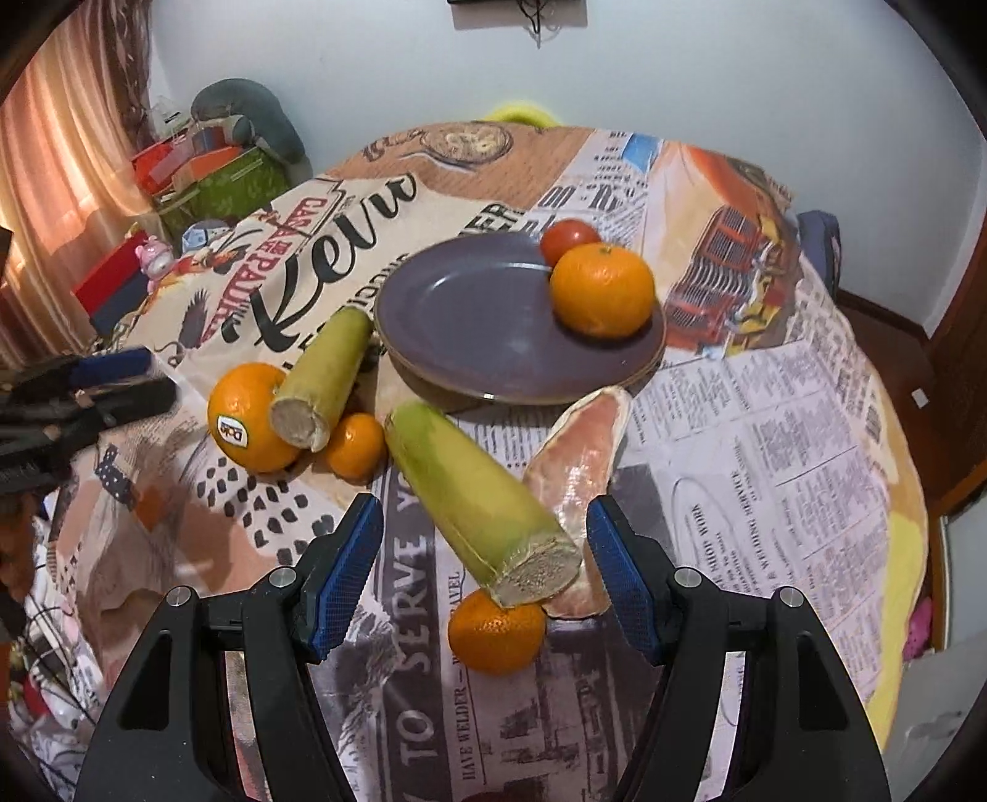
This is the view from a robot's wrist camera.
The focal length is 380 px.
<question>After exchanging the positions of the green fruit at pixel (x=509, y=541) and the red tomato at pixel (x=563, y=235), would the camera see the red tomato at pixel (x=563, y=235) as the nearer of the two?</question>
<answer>yes</answer>
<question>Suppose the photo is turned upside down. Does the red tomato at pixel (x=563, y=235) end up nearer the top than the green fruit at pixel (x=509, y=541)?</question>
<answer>no</answer>
